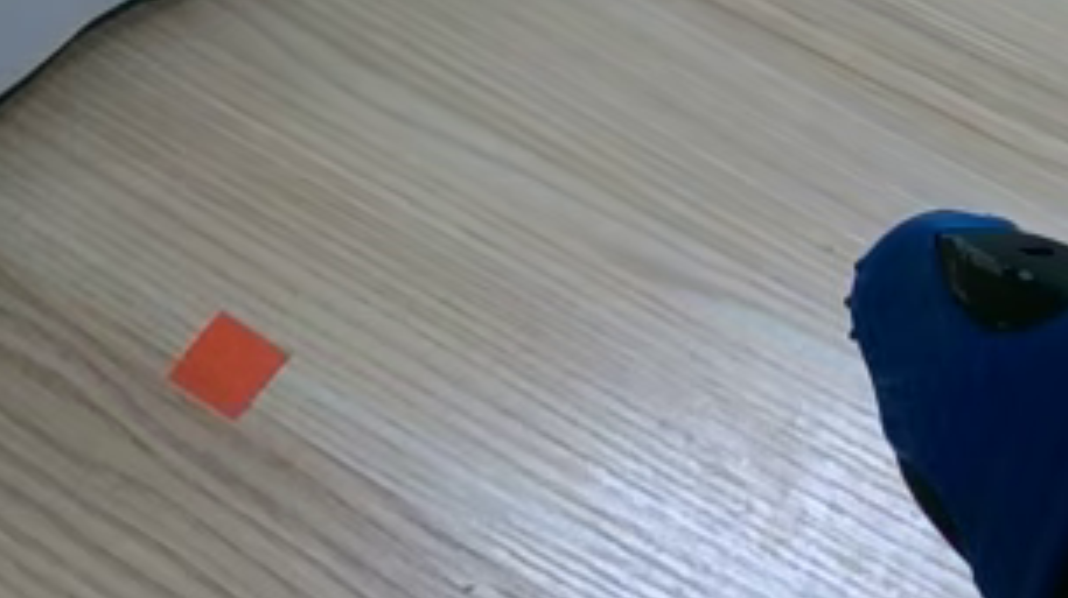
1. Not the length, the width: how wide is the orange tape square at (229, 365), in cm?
1.9 centimetres
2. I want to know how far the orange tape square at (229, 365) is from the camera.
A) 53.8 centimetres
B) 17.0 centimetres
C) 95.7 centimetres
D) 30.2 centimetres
D
